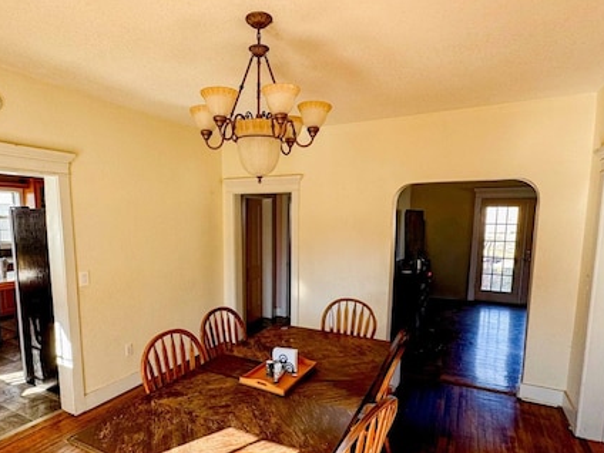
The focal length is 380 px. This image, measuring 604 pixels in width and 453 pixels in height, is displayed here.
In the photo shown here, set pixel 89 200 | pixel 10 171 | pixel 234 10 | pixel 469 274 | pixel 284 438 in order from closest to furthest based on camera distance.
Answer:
pixel 284 438
pixel 234 10
pixel 10 171
pixel 89 200
pixel 469 274

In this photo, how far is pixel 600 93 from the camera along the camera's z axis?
3.12 metres

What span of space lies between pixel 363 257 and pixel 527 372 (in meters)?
1.72

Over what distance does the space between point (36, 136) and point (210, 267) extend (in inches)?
88.2

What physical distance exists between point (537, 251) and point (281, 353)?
249 centimetres

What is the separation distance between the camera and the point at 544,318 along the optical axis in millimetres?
3344

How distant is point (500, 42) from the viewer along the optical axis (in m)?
2.28

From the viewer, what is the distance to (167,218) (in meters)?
3.76

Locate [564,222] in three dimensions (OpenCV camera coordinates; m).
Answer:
(2.09, 0.00, 3.29)

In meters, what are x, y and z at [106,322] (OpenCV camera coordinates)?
(-1.70, 0.84, 3.09)

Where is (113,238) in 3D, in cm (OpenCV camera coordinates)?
(-165, 11, 318)

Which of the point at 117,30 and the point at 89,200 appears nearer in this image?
the point at 117,30

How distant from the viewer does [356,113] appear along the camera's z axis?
3.62 m

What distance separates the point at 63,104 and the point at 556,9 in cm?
305

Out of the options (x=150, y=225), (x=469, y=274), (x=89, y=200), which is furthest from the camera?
(x=469, y=274)

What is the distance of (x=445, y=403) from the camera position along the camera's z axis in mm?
3253

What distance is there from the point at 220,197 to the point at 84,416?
2.67 meters

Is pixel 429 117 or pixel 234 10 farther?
pixel 429 117

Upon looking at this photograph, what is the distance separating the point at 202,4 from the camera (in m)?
1.79

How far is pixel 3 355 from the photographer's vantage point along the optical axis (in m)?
3.98

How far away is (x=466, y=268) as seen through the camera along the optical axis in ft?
25.5

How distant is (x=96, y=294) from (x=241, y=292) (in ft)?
6.25
